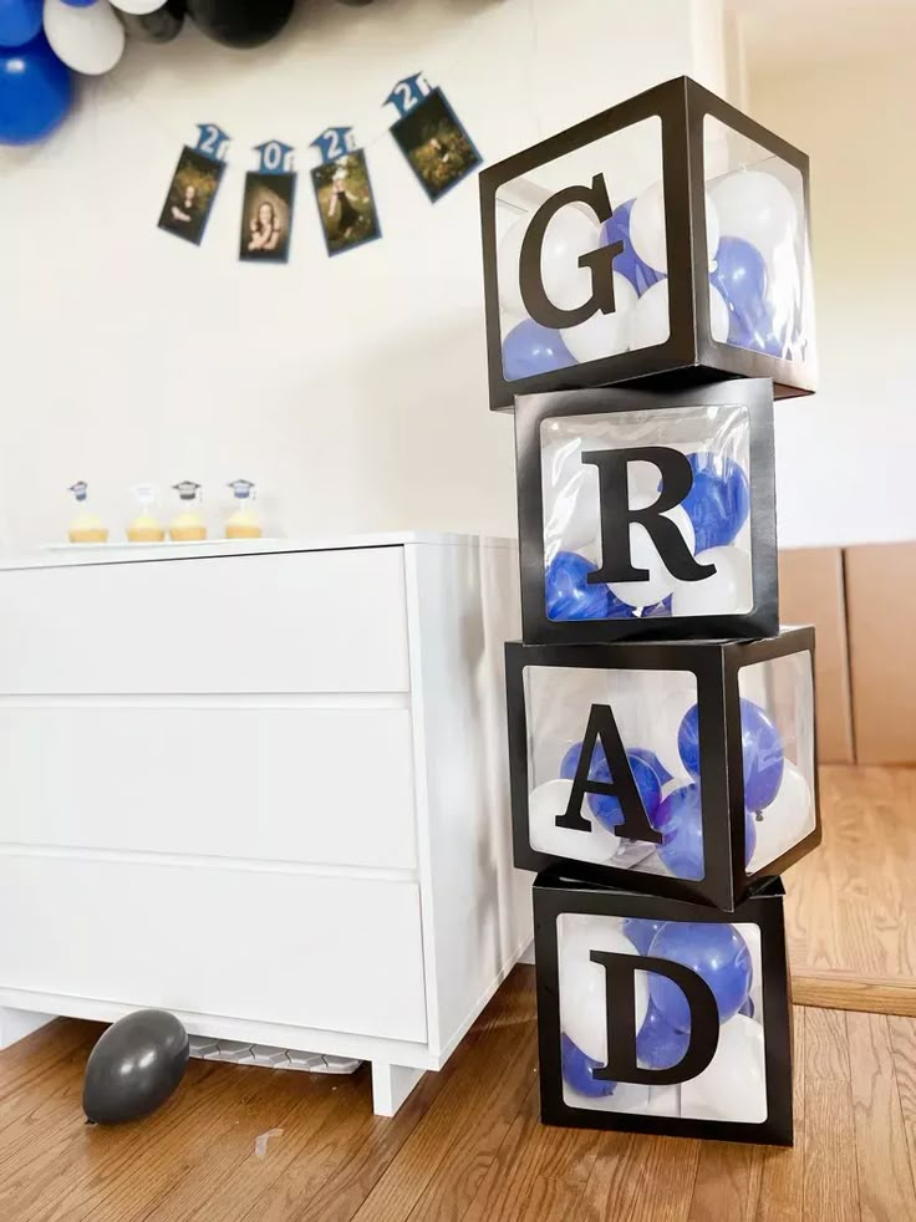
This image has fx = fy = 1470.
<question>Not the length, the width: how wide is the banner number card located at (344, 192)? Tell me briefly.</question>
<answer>roughly 0.09 m</answer>
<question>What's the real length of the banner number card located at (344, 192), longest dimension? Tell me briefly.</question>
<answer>0.19 m or so.</answer>
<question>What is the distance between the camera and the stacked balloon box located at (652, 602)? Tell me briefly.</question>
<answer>About 1.66 m from the camera.</answer>
